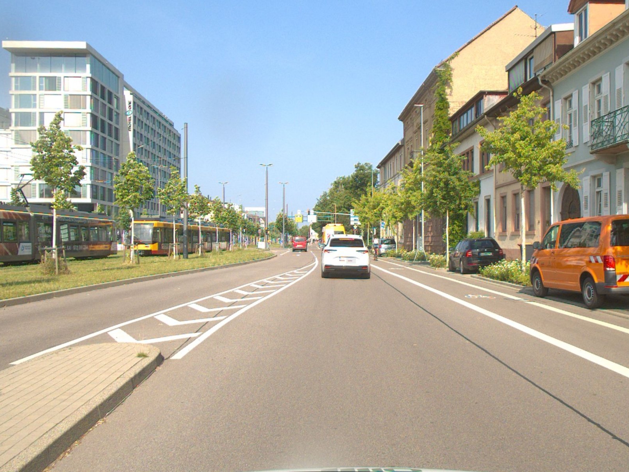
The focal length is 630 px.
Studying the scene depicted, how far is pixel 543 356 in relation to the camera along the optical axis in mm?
8650

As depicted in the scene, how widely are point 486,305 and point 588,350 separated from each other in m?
6.50

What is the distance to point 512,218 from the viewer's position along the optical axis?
3461cm

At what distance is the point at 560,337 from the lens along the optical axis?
409 inches

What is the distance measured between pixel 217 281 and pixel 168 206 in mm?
20473

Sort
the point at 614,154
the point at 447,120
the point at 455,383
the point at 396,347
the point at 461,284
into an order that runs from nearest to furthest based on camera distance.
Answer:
the point at 455,383 < the point at 396,347 < the point at 614,154 < the point at 461,284 < the point at 447,120

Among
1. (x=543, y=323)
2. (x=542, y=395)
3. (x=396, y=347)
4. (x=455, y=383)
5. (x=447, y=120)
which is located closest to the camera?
(x=542, y=395)

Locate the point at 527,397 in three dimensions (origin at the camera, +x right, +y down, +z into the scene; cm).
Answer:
(211, 153, 622)

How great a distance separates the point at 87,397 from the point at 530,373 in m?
4.88

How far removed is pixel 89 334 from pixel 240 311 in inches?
158

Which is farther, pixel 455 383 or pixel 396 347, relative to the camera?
pixel 396 347

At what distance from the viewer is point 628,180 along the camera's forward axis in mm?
22076

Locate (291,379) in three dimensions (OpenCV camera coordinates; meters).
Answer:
(-0.26, 1.52, 7.06)

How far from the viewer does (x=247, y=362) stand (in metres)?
7.99

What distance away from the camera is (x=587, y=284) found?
13.8 m

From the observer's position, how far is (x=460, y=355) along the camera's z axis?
335 inches

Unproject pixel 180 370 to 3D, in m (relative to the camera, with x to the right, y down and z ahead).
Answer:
(-1.56, 1.50, 7.50)

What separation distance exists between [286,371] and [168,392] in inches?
61.0

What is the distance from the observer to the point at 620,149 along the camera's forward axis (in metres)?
20.8

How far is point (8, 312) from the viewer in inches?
513

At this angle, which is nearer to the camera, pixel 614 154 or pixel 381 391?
pixel 381 391

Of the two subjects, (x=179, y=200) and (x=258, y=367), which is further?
(x=179, y=200)

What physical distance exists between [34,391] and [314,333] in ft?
17.3
